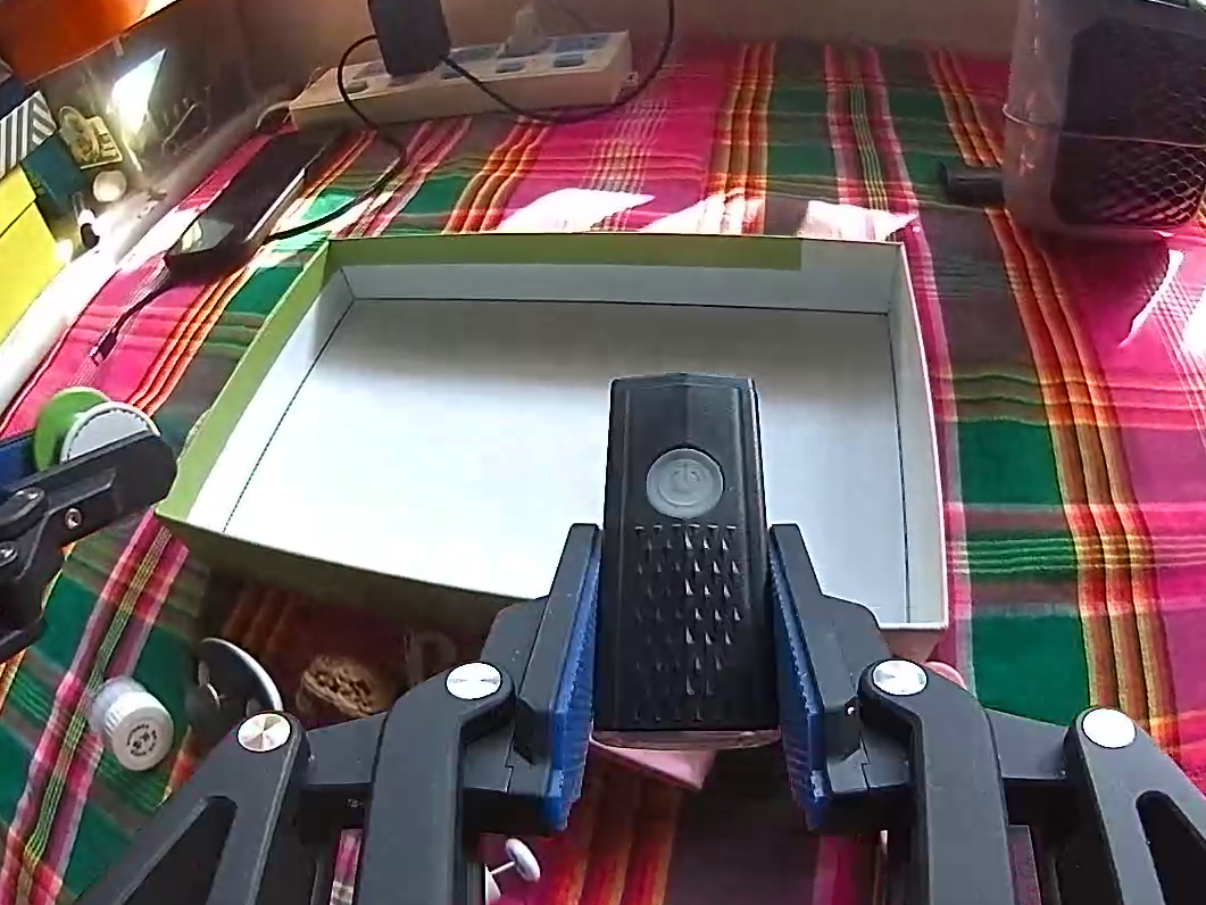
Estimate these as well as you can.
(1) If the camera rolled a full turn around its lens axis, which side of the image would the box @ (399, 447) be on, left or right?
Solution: Left.
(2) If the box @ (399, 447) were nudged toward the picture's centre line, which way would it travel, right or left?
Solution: Right.
